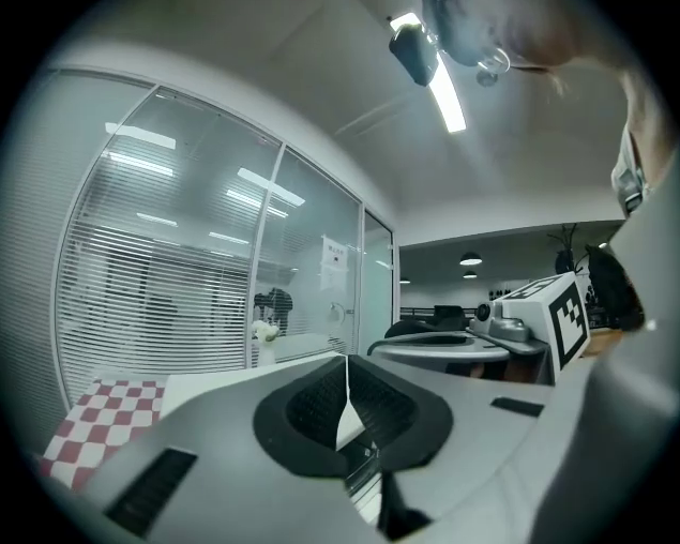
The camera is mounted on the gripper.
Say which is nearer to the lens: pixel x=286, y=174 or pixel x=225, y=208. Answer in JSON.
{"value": "pixel x=225, y=208"}
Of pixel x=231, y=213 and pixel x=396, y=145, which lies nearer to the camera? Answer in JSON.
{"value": "pixel x=231, y=213"}
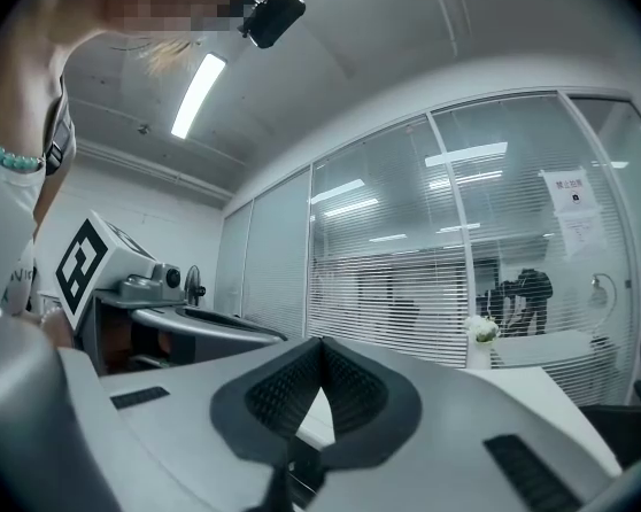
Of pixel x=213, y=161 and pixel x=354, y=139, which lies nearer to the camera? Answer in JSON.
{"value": "pixel x=354, y=139"}
